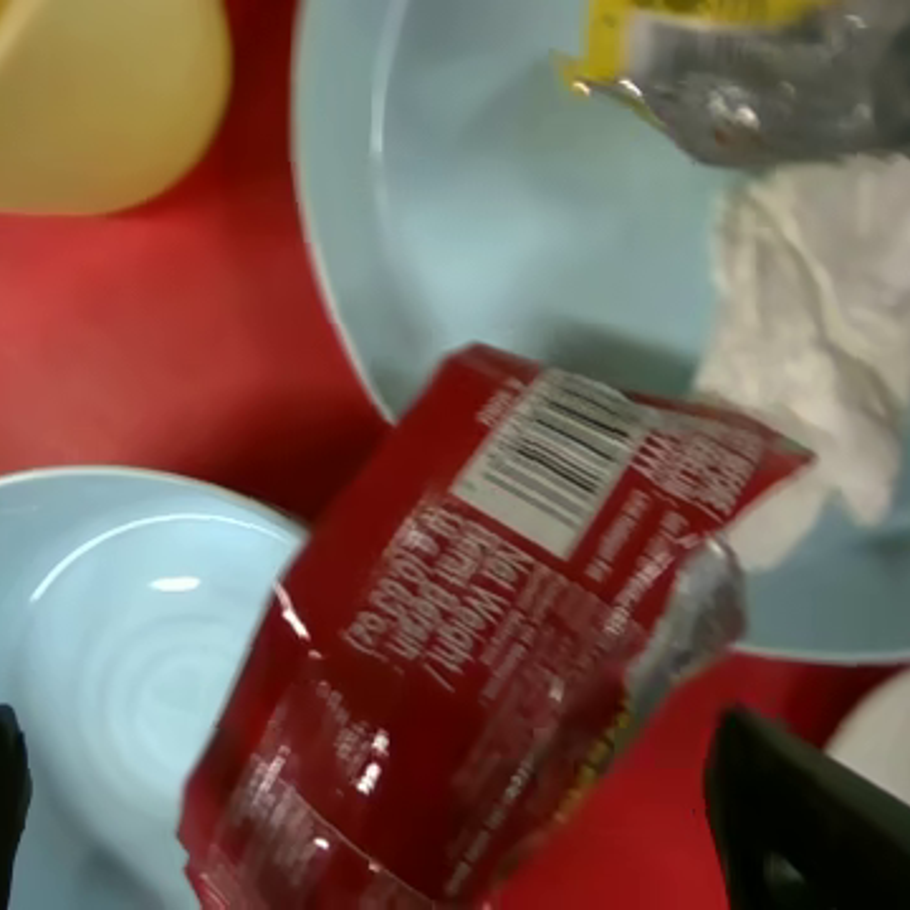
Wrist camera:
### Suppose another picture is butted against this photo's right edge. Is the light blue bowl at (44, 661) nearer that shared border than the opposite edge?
no

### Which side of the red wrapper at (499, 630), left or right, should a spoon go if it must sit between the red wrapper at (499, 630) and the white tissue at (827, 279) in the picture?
right

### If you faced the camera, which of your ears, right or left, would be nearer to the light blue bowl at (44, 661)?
right

